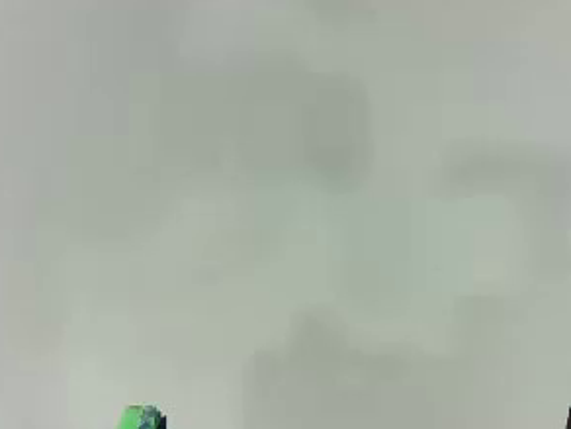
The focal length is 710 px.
Query: How far does pixel (278, 300) lie from the point of view of this shot?
A) 967 mm B) 492 mm C) 128 mm D) 251 mm
Result: D
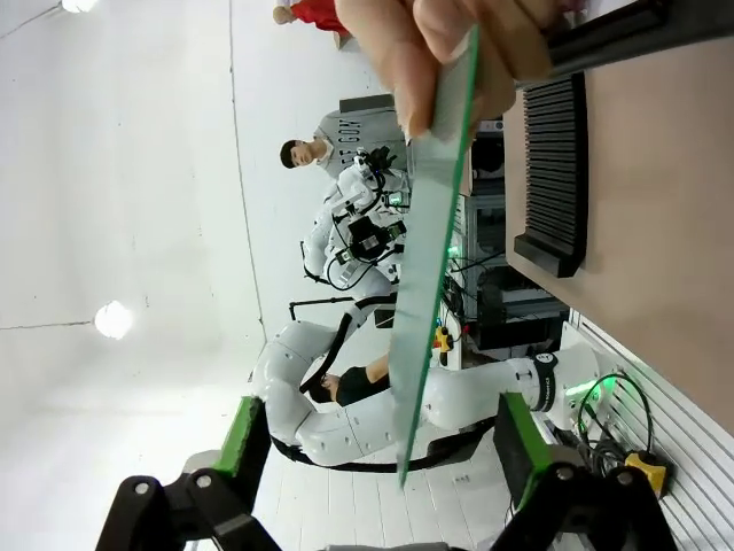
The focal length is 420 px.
Query: How far does pixel (215, 325) lie from the point of view of this shot?
A) 10380 mm B) 5137 mm
Result: B
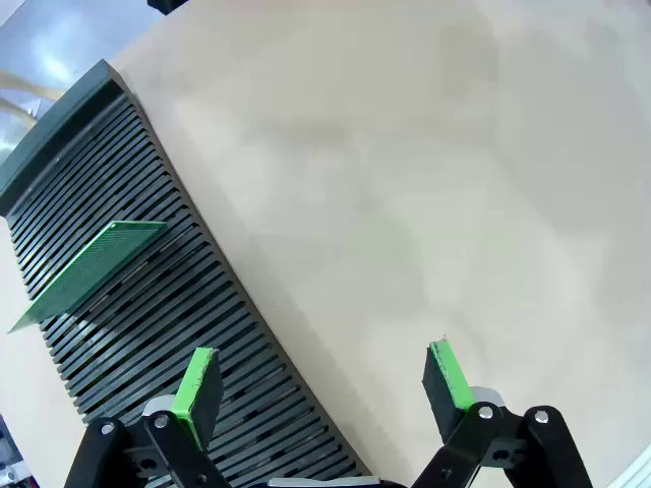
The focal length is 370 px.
Query: How far does pixel (575, 194) lie from the point of view of this shot?
A) 359 mm B) 237 mm
Result: B
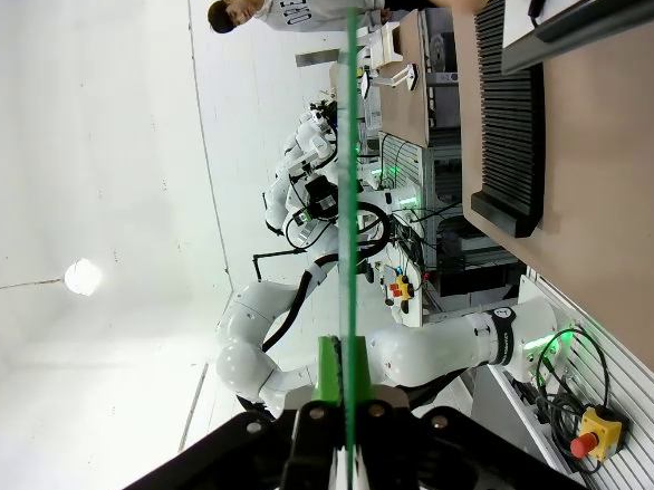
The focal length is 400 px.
Query: How far does pixel (628, 59) lie from the point of view of this shot?
A) 215 mm B) 307 mm C) 439 mm
Result: B
